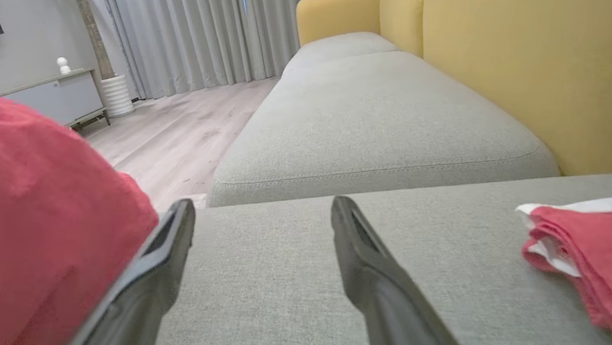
please estimate depth for the surface at (593, 219)
Answer: about 8.8 inches
Depth of the surface at (145, 306) from the viewer?
Answer: about 2.6 inches
Tell me the distance from the viewpoint to the surface at (321, 4).
Answer: about 101.3 inches
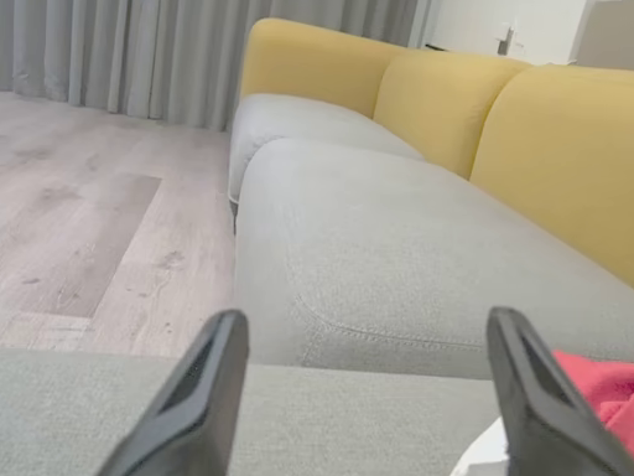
please estimate depth for the surface at (113, 325)
Answer: about 46.7 inches
Depth of the surface at (385, 57) from the viewer?
Answer: about 107.8 inches
Tell me the distance from the viewpoint to the surface at (68, 268).
Answer: about 55.1 inches
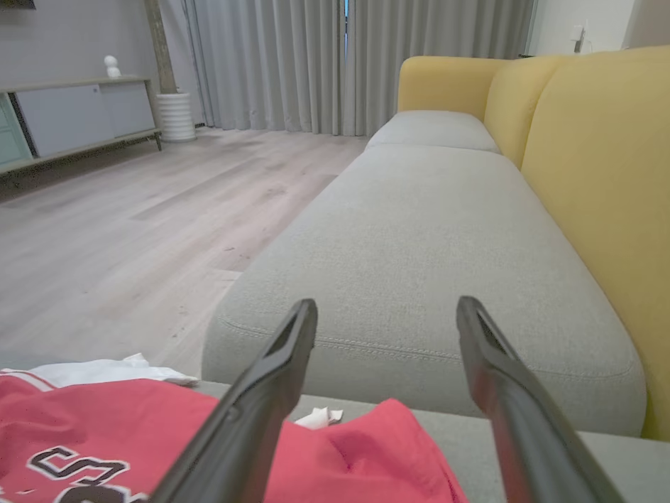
please estimate depth for the surface at (144, 388)
Answer: about 10.9 inches
Depth of the surface at (605, 34) from the viewer?
Answer: about 51.5 inches
Tell me the distance from the viewpoint to the surface at (383, 77).
Answer: about 124.0 inches
